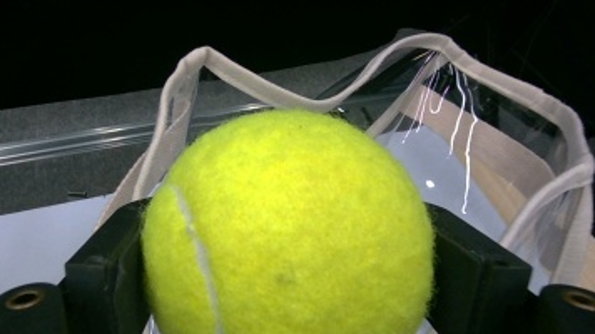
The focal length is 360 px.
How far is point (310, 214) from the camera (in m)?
0.062
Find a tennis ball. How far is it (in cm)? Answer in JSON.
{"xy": [286, 234], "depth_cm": 6.1}
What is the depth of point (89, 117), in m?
1.293
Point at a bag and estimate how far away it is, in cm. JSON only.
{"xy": [483, 137], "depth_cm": 27.1}
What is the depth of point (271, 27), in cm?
121.0
